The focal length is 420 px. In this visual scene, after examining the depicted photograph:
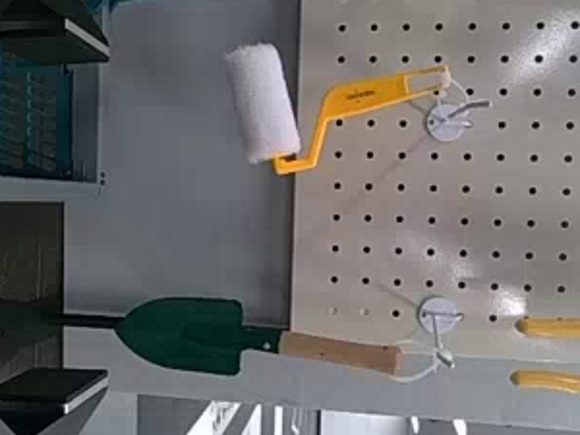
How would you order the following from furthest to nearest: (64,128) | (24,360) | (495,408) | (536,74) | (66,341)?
1. (66,341)
2. (24,360)
3. (495,408)
4. (536,74)
5. (64,128)

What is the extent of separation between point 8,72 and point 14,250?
0.647ft

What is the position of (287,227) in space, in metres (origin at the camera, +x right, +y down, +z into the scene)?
(-0.002, 0.010, 0.425)

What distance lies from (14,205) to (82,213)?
0.066 m

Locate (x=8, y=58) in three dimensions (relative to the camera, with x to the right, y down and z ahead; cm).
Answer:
(-18.3, -10.4, 28.2)

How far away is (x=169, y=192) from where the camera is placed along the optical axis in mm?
445

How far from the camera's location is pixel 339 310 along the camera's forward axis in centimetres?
38.9

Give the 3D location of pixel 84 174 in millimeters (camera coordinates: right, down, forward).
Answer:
(-131, -27, 274)

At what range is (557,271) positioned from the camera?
356 millimetres

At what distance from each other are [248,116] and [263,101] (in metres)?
0.016

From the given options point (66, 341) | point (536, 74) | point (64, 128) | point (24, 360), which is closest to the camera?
point (64, 128)

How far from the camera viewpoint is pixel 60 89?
0.278m

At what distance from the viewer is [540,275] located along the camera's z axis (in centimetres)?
35.8

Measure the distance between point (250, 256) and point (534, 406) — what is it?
1.039 feet

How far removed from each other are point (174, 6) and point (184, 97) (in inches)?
3.73

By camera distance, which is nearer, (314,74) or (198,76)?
(314,74)

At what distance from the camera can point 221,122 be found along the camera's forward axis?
43.3cm

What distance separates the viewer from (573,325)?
0.269 metres

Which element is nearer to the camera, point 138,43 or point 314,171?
point 314,171

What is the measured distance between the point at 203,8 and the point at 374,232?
0.287 meters

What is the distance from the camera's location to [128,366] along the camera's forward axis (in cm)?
45.4

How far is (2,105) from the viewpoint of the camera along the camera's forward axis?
0.281 meters

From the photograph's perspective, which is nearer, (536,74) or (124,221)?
(536,74)
